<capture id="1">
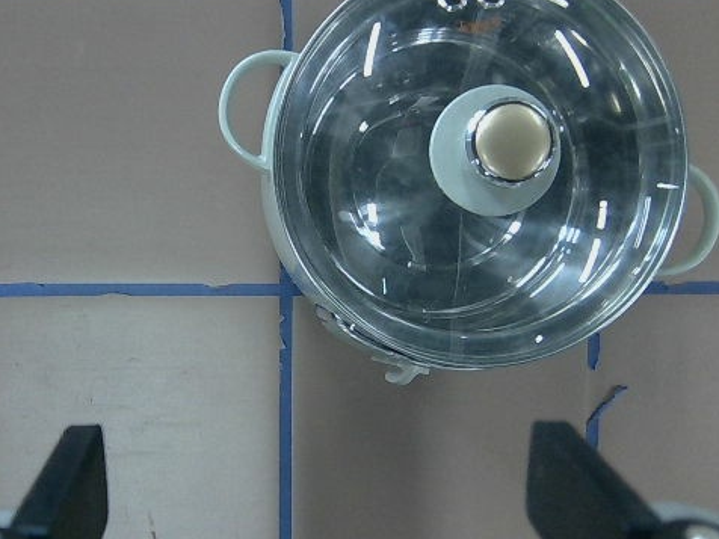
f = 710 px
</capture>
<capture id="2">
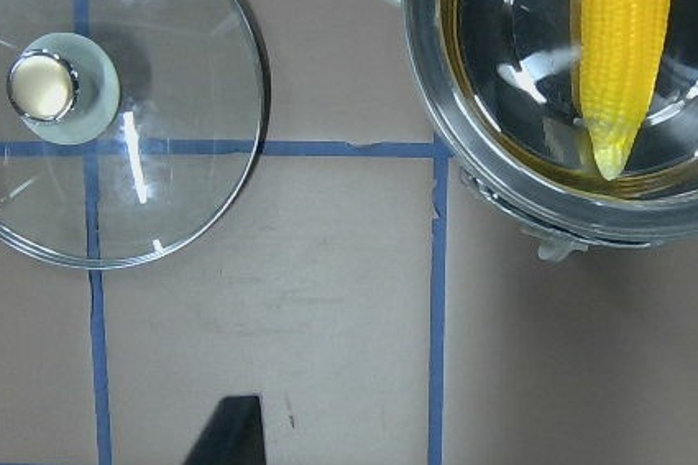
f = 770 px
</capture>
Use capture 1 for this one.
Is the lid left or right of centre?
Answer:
right
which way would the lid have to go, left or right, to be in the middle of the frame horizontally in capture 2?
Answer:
right
